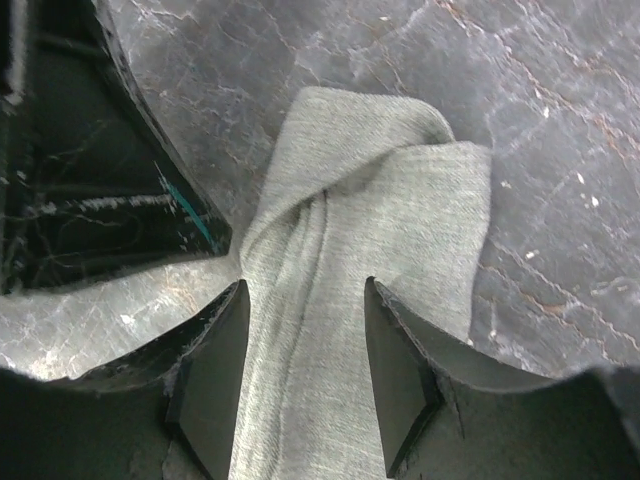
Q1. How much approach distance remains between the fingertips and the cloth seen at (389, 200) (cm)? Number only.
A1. 3.5

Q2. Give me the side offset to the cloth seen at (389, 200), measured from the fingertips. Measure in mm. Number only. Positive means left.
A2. -32

